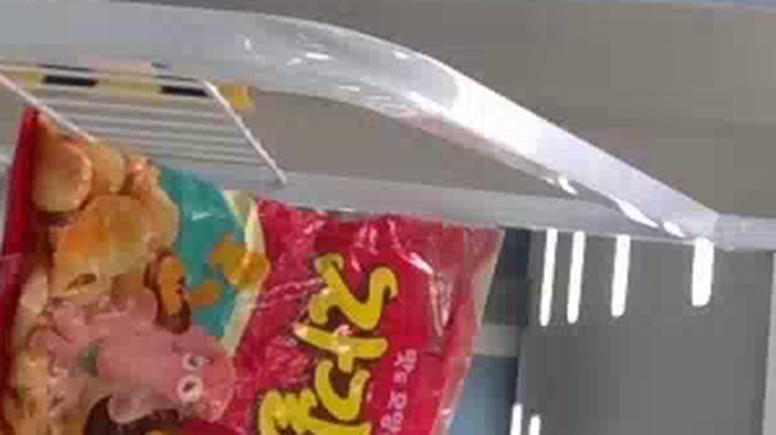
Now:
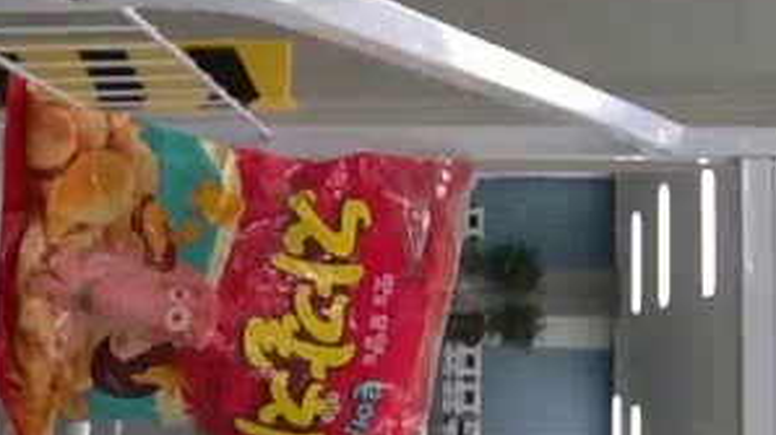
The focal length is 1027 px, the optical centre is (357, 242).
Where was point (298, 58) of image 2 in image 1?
hidden
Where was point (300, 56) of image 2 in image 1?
hidden
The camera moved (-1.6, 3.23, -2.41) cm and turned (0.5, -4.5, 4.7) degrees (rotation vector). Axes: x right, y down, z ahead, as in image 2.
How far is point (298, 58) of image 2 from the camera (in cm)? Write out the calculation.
In image 1: hidden, so can't triangulate
Depth ~ 162.8 cm
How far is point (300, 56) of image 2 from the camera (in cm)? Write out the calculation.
In image 1: hidden, so can't triangulate
Depth ~ 162.8 cm
